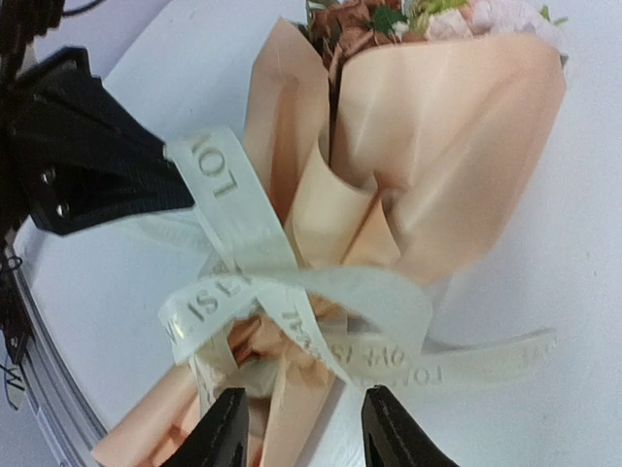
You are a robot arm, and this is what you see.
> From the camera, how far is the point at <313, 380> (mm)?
152 millimeters
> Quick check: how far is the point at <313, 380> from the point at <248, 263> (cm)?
7.1 centimeters
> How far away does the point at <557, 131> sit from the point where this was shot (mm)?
184 millimeters
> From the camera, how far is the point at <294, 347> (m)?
0.147 meters
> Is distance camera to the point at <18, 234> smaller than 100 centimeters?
yes
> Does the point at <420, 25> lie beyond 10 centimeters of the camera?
yes
